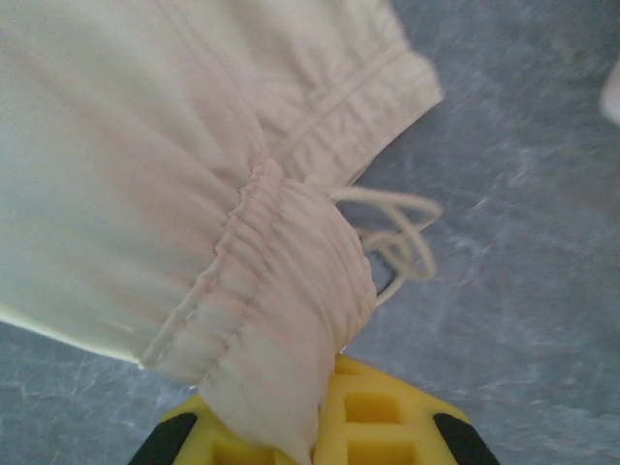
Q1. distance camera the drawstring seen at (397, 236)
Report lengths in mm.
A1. 237 millimeters

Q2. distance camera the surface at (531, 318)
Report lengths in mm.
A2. 241 millimeters

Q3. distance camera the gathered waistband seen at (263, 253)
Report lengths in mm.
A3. 70 millimeters

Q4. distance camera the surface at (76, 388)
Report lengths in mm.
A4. 218 millimeters

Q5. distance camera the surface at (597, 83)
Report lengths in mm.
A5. 253 millimeters

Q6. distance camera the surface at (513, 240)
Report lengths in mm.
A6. 243 millimeters

